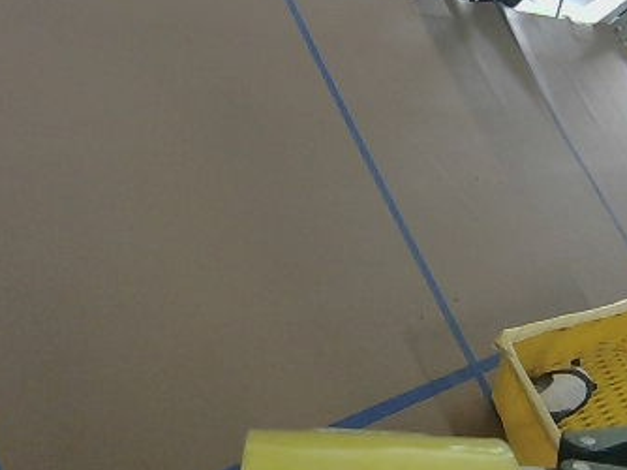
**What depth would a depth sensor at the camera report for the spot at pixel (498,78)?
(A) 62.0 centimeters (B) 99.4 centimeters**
B

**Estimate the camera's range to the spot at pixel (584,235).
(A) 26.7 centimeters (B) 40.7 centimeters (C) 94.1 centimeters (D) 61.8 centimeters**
C

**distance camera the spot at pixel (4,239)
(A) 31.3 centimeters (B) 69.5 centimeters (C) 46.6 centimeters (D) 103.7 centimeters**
C

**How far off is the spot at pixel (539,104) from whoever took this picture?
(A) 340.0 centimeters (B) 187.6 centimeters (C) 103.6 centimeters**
C

